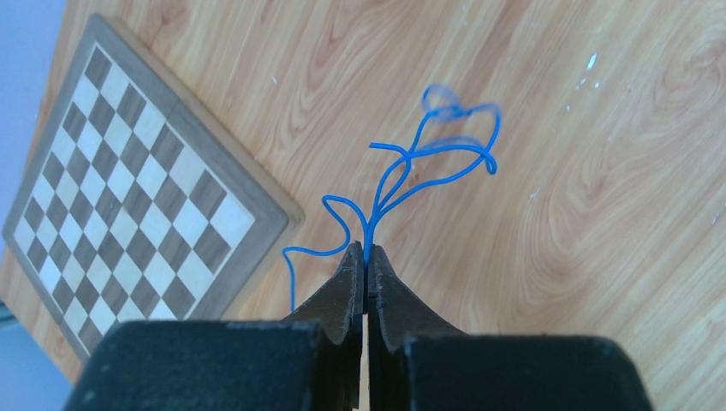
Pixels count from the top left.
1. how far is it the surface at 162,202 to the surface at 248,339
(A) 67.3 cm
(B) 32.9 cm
(B)
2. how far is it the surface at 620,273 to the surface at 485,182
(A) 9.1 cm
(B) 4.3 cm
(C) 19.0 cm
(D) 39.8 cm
(A)
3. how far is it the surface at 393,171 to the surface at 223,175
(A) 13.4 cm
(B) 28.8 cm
(A)
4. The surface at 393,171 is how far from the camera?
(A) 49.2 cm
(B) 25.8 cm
(B)
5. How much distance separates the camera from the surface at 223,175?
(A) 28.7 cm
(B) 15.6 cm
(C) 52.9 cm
(A)
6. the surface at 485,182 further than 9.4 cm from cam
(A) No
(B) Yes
(B)
